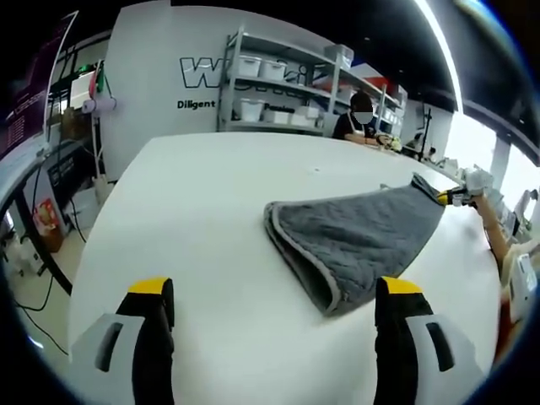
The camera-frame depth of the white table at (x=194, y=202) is 25.9 centimeters.
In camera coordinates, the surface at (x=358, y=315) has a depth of 12.7 centimeters.
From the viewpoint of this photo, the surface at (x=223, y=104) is 215.9 centimeters away.
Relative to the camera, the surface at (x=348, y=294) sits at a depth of 11.4 centimeters.
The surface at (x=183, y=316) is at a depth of 11.0 centimeters.
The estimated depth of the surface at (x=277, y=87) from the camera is 242.3 centimeters.
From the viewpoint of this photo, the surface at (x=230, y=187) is 31.7 centimeters away.
